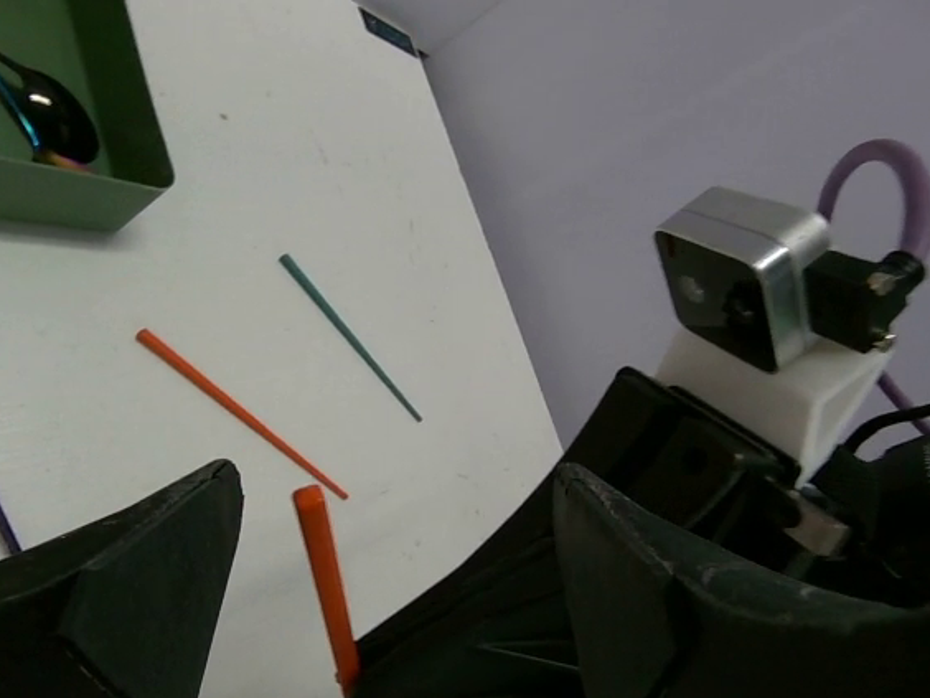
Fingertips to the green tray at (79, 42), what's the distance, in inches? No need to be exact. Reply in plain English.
Straight-line range from the fingertips to the green tray at (79, 42): 17 in.
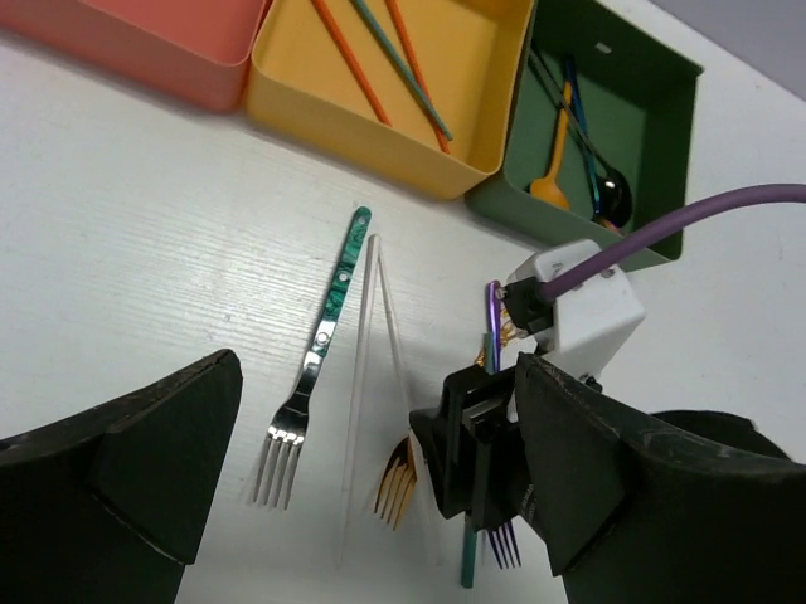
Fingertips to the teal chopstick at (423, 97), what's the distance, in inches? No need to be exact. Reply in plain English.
Straight-line range from the fingertips to the teal chopstick at (423, 97): 12 in.
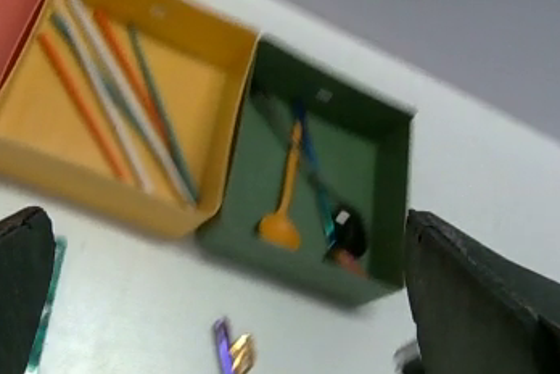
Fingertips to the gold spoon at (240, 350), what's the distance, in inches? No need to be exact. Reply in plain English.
Straight-line range from the fingertips to the gold spoon at (240, 350): 15 in.
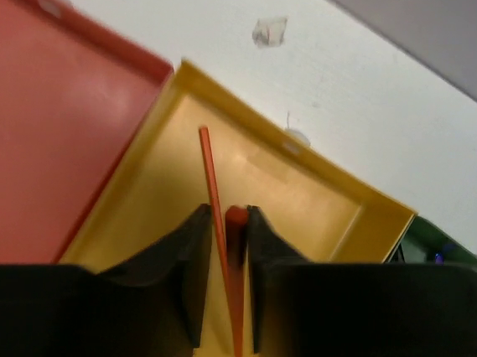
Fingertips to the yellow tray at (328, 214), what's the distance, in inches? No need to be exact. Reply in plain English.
Straight-line range from the fingertips to the yellow tray at (328, 214): 6 in.
